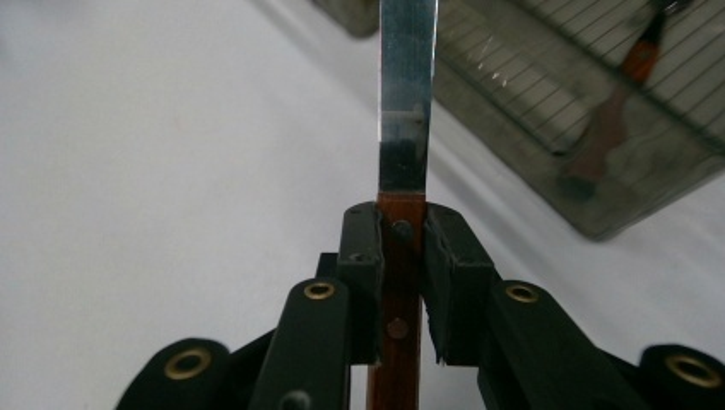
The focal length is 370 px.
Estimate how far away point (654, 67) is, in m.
0.200
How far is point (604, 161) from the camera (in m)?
0.131
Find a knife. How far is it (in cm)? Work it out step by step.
Location: (409, 38)
Edge pixels: (377, 204), (425, 205)
Size in the image = sqrt((425 - 377)**2 + (205 - 204)**2) = 48 px
Actual size ~ 1.2 cm
Distance = focal length * actual size / size in the image = 370 * 1.2 / 48 = 9.2 cm
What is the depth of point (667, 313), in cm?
14.8
